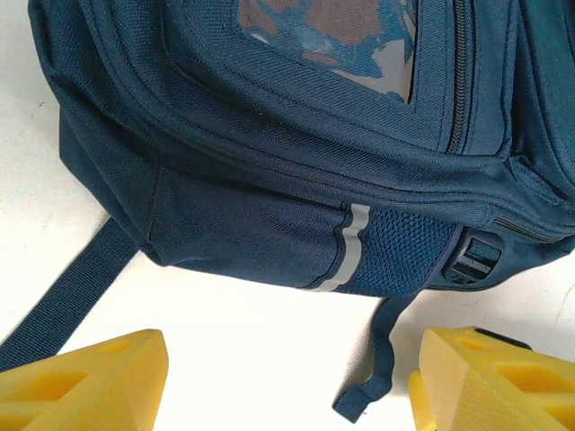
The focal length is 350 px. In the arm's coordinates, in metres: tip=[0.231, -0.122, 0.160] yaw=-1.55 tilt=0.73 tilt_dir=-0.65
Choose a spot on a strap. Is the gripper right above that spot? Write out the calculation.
Strap: pixel (50, 323)
Going straight down, the gripper lands at: (181, 292)
Gap right in the image ≈ -0.068 m
Gap up in the image ≈ -0.013 m
Image right, in the arm's axes = (cos(yaw), sin(yaw)) = (cos(-1.55), sin(-1.55)) = (0.021, -1.000)
Image up, in the arm's axes = (-sin(yaw), cos(yaw)) = (1.000, 0.021)
Move = gap right * image right + gap up * image up = -0.068 * (0.021, -1.000) + (-0.013) * (1.000, 0.021) = (-0.014, 0.068) m
Target = tip + move = (0.231, -0.122) + (-0.014, 0.068) = (0.217, -0.054) m
Distance to move = sqrt((-0.014)^2 + 0.068^2) = 0.069 m
Lined up (within 0.02 m)? 0.069 >= 0.02, so no
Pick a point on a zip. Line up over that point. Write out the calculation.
Zip: pixel (462, 13)
Going straight down, the gripper lands at: (181, 292)
Gap right in the image ≈ 0.108 m
Gap up in the image ≈ 0.141 m
Image right, in the arm's axes = (cos(yaw), sin(yaw)) = (cos(-1.55), sin(-1.55)) = (0.021, -1.000)
Image up, in the arm's axes = (-sin(yaw), cos(yaw)) = (1.000, 0.021)
Move = gap right * image right + gap up * image up = 0.108 * (0.021, -1.000) + 0.141 * (1.000, 0.021) = (0.143, -0.105) m
Target = tip + move = (0.231, -0.122) + (0.143, -0.105) = (0.374, -0.227) m
Distance to move = sqrt(0.143^2 + (-0.105)^2) = 0.177 m
Lined up before moving (within 0.02 m)? 0.177 >= 0.02, so no
